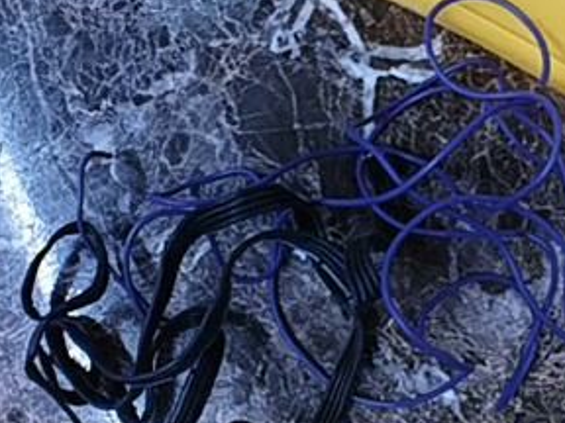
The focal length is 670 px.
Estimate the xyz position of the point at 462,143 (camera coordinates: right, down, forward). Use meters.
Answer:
(0.053, -0.020, 0.193)

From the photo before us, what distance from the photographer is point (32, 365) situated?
20.1cm

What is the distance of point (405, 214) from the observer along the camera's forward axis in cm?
19.4

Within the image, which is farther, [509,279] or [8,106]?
[8,106]

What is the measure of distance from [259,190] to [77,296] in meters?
0.068

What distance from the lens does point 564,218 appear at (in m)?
0.184

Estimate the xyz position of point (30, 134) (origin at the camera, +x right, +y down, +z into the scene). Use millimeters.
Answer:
(-90, -25, 227)

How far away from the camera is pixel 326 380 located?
194 millimetres

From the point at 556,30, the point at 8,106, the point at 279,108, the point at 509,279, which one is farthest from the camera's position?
the point at 8,106

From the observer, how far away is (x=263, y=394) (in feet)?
0.648

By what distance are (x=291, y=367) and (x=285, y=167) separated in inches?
2.35

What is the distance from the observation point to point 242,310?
202 millimetres

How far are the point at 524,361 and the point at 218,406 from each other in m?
0.091

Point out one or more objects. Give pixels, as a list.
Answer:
- thicker black cable (171,308)
- blue-purple cable (562,208)

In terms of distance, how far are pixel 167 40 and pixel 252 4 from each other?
31 mm

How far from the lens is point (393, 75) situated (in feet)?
0.658

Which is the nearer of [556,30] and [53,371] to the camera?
[556,30]

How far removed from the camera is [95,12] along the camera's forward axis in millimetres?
227
